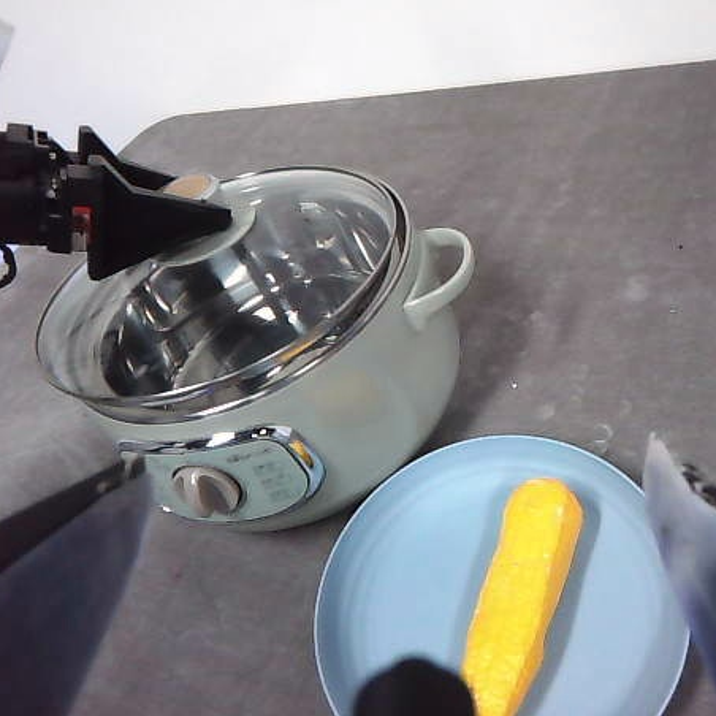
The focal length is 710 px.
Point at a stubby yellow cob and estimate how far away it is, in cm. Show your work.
Position in the image: (526, 575)
Opposite edges: (482, 588), (554, 610)
Apparent size = √((554 - 482)² + (610 - 588)²) = 75 px
True size ≈ 3.7 cm
Depth = focal length × true size / apparent size = 710 × 3.7 / 75 = 35.0 cm
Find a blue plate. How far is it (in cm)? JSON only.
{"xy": [407, 564], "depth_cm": 42.6}
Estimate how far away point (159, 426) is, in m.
0.386
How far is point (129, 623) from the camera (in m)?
0.461
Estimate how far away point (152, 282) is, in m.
0.514
